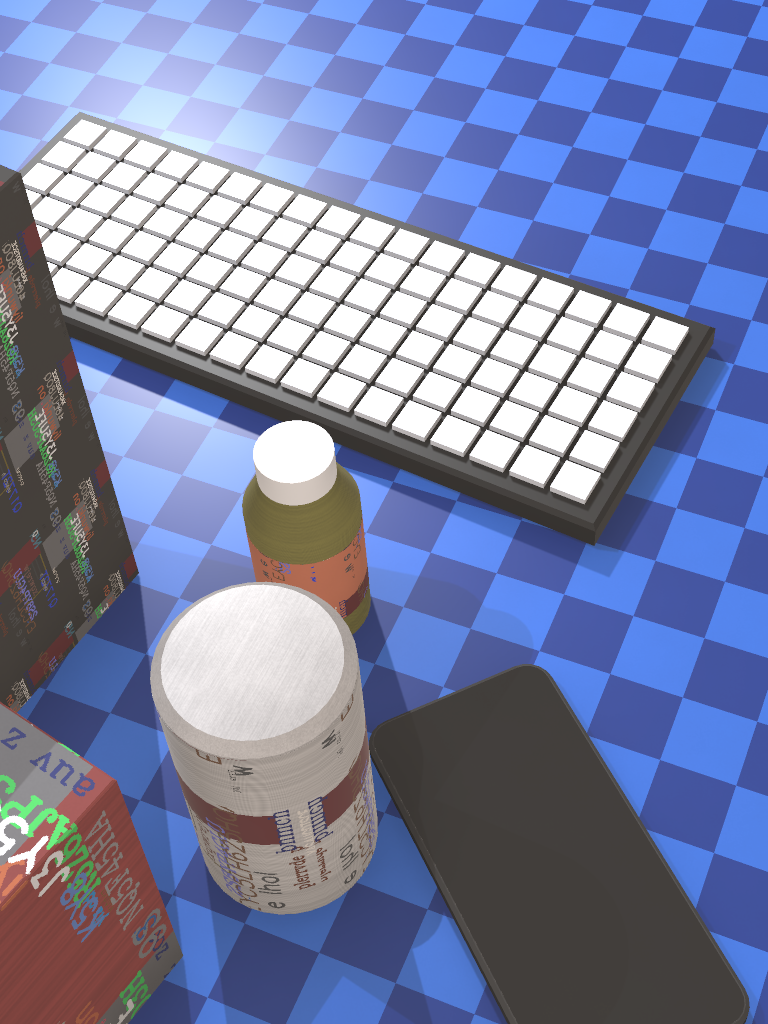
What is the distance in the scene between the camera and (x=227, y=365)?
736 millimetres

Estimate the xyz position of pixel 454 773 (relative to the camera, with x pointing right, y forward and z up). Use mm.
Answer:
(27, 609, -98)

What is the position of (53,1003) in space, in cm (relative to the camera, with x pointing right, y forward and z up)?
(-10.4, 50.7, -15.4)

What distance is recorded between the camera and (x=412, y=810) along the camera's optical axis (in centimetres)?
60.0

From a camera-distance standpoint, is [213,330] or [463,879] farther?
[213,330]

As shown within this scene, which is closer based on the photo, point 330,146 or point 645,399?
point 645,399

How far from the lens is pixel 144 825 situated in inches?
24.07

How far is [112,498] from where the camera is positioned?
2.099 ft

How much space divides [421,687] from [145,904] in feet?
0.51

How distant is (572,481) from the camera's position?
2.232ft

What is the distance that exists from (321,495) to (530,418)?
5.61 inches

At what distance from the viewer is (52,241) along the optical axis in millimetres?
788

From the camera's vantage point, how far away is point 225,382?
28.77 inches

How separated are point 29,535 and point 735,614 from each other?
0.28 m

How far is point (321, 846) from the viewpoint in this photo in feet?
1.80

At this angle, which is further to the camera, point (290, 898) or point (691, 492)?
point (691, 492)

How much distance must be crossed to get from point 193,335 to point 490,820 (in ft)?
0.90
